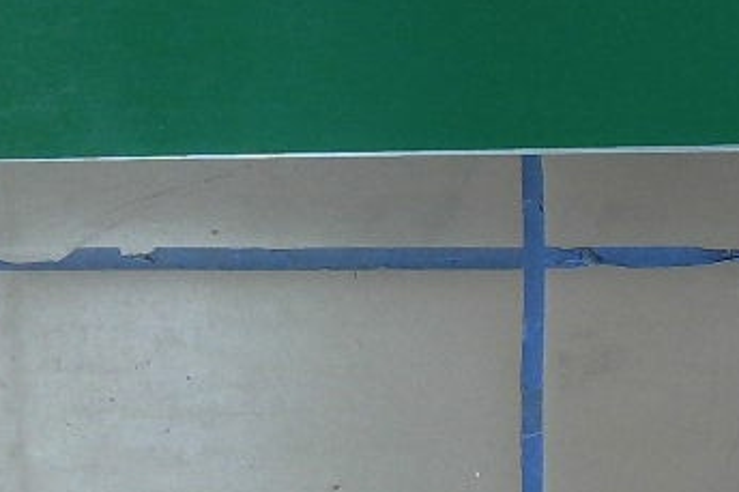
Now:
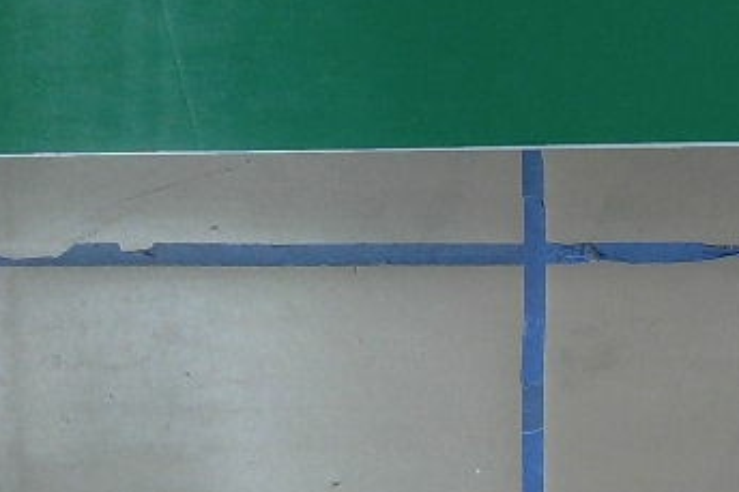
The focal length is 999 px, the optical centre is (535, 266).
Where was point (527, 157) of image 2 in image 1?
[526, 163]
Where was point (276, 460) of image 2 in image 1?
[276, 464]
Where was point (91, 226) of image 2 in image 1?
[92, 231]
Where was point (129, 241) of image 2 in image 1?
[130, 246]
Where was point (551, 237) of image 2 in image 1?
[549, 241]
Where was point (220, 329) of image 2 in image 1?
[220, 333]
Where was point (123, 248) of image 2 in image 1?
[124, 252]
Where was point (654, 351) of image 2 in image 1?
[652, 354]
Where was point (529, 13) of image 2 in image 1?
[528, 19]
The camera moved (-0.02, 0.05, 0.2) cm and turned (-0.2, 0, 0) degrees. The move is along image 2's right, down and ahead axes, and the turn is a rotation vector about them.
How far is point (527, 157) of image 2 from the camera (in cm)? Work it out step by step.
Same point in image 1: (526, 163)
Lens distortion: small
Without the rotation = (526, 163) rotated by (0.2, 0, 0) degrees = (526, 159)
Shift in y = 159 - 157 = 2 px, too small to triangulate
Depth by eye ≈ 45.7 cm
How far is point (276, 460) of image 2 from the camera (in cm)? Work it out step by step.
Same point in image 1: (276, 464)
Lens distortion: small
Without the rotation = (276, 464) rotated by (0.2, 0, 0) degrees = (276, 460)
Shift in x = 276 - 276 = 0 px, too small to triangulate
Depth by eye ≈ 47.5 cm
